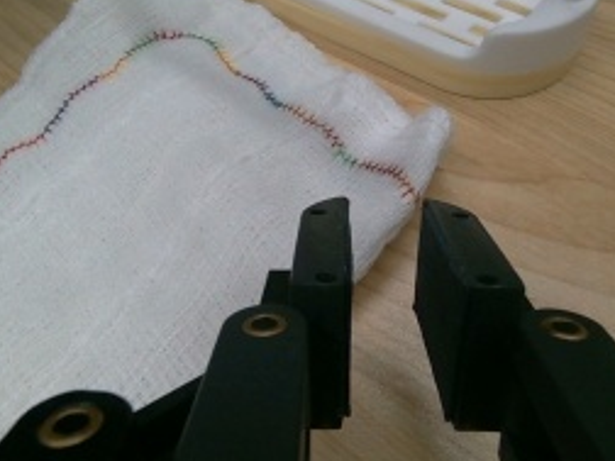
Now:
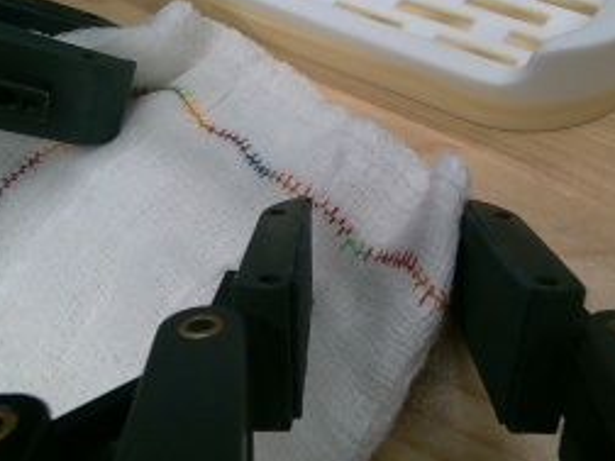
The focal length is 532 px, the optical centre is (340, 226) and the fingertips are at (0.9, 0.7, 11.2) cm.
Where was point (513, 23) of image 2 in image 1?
[476, 19]
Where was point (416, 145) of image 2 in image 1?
[398, 99]
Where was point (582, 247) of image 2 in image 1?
[512, 177]
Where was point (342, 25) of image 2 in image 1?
[348, 8]
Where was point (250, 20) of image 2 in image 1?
out of view
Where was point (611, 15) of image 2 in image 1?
[542, 14]
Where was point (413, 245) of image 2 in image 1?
[398, 160]
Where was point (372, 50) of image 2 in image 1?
[368, 27]
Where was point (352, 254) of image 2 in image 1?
[341, 162]
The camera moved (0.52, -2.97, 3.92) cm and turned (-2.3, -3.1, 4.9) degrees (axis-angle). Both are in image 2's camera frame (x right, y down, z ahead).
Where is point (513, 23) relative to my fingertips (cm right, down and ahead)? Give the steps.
Match in image 1: (476, 19)
Lens distortion: small
Without the rotation = (476, 19) rotated by (2.3, 3.1, -4.9) degrees = (490, -22)
Parallax in y = -22 − 23 = -45 px
Pixels from centre = -22 − 226 = -248 px
Depth = (focal length × move down − pixels from centre × move ahead) / parallax = (532 × (-2.97) − (-248) × 3.92) / (-45) = (-1580.04 − (-972.16)) / (-45) = -607.88 / (-45) = 13.5 cm
Right of the camera = (x − centre x) × depth / focal length = (513 − 340) × 13.5 / 532 = 4.4 cm
Down from the camera = (y − centre y) × depth / focal length = (23 − 226) × 13.5 / 532 = -5.2 cm
From the fingertips = (right, down, depth) − fingertips = (4.4, -5.2, 13.5) − (0.9, 0.7, 11.2) = (3.5, -5.9, 2.3) cm
Would closing now pinch that exact spot? no
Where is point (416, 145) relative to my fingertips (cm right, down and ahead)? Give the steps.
Match in image 1: (398, 99)
Lens distortion: small
Without the rotation = (398, 99) rotated by (2.3, 3.1, -4.9) degrees = (416, 69)
Parallax in y = 69 − 145 = -76 px
Pixels from centre = 69 − 226 = -157 px
Depth = (focal length × move down − pixels from centre × move ahead) / parallax = (532 × (-2.97) − (-157) × 3.92) / (-76) = (-1580.04 − (-615.44)) / (-76) = -964.6 / (-76) = 12.7 cm
Right of the camera = (x − centre x) × depth / focal length = (416 − 340) × 12.7 / 532 = 1.8 cm
Down from the camera = (y − centre y) × depth / focal length = (145 − 226) × 12.7 / 532 = -1.9 cm
From the fingertips = (right, down, depth) − fingertips = (1.8, -1.9, 12.7) − (0.9, 0.7, 11.2) = (0.9, -2.6, 1.5) cm
Would closing now pinch that exact spot? no
